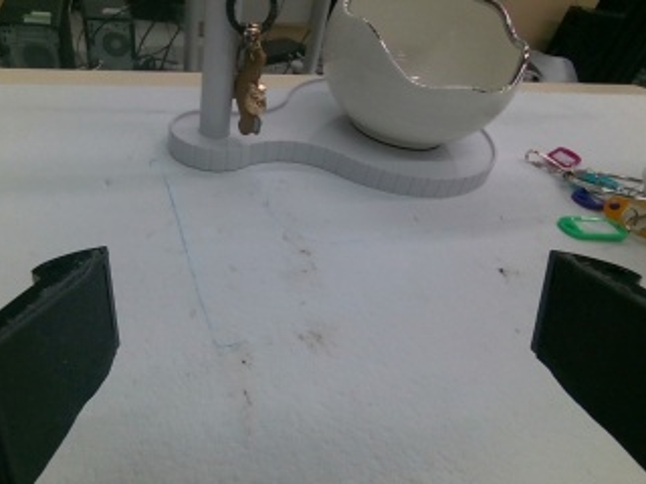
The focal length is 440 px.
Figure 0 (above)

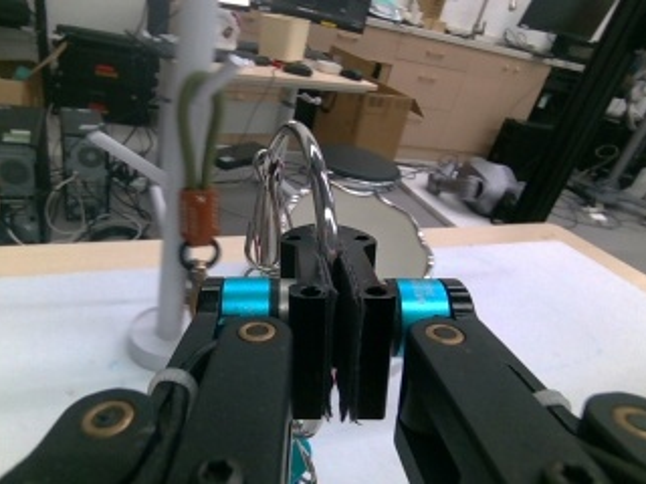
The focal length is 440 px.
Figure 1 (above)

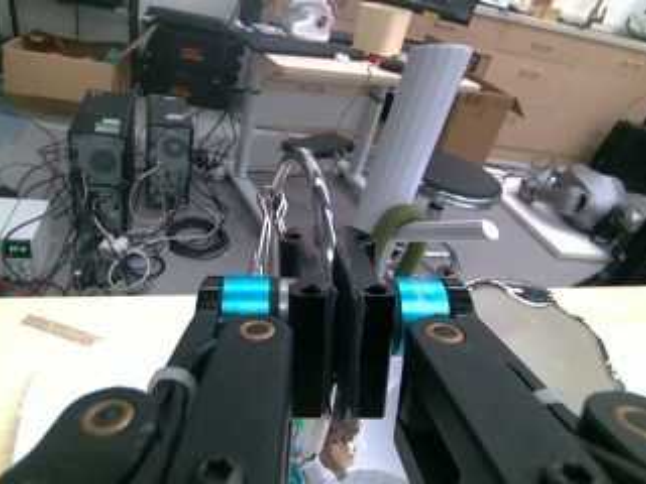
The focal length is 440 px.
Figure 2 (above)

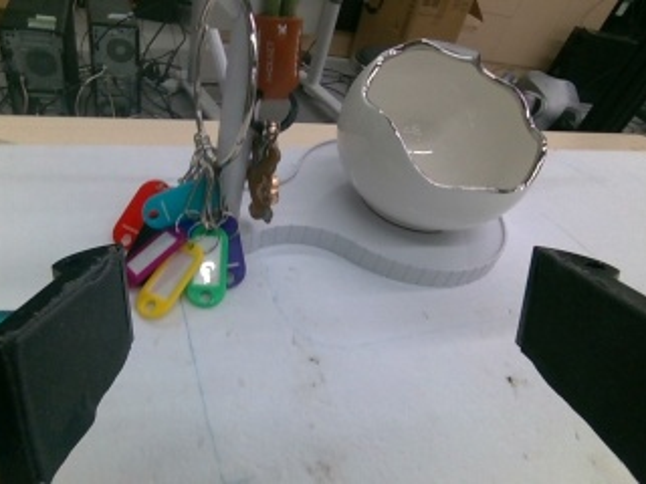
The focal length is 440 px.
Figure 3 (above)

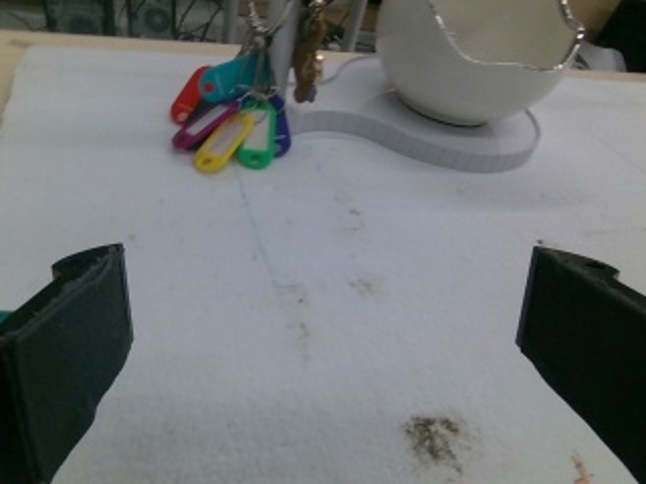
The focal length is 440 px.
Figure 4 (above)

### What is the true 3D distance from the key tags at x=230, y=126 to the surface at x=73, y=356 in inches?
8.4 inches.

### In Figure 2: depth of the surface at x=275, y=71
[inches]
49.4 inches.

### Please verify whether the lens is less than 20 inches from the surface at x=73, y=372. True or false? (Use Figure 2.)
True.

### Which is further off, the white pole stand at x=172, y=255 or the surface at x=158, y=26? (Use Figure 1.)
The surface at x=158, y=26.

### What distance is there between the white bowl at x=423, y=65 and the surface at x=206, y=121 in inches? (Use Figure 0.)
7.4 inches.

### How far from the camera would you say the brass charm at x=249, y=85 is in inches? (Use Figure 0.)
9.9 inches.

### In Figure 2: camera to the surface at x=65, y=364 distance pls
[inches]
11.8 inches.

